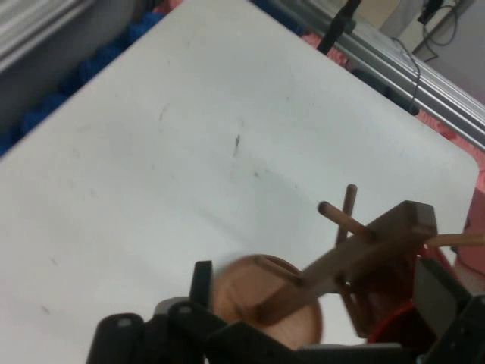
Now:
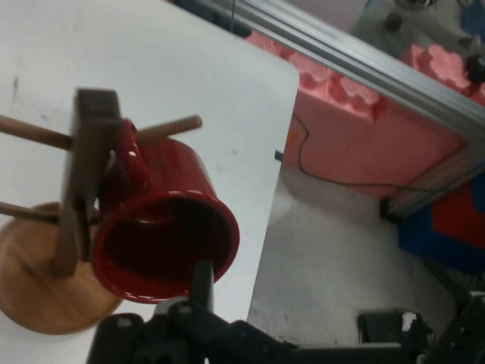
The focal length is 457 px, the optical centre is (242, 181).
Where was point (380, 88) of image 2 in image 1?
out of view
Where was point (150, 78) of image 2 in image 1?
[344, 151]
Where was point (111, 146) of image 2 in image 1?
[411, 251]
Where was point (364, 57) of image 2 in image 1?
out of view
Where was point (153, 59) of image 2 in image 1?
[347, 134]
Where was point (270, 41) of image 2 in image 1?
[434, 122]
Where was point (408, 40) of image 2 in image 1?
out of view
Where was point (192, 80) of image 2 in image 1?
[379, 158]
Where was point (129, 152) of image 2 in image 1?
[419, 254]
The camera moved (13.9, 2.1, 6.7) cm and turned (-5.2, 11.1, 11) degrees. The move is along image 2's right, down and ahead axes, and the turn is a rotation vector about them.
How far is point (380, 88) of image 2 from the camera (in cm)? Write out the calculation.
In image 1: out of view, so can't triangulate
Depth by eye ≈ 106.7 cm
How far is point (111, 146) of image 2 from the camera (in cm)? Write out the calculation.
In image 1: (411, 251)
Lens distortion: small
Without the rotation = (411, 251) rotated by (5.2, -11.1, -11) degrees = (321, 183)
Shift in x = 321 − 111 = 210 px
Pixels from centre = 321 − 242 = 79 px
Depth = (focal length × move right − pixels from centre × move ahead) ÷ shift = (457 × 13.9 − 79 × 6.7) ÷ 210 = (6352.3 − 529.3) ÷ 210 = 5823 ÷ 210 = 27.7 cm
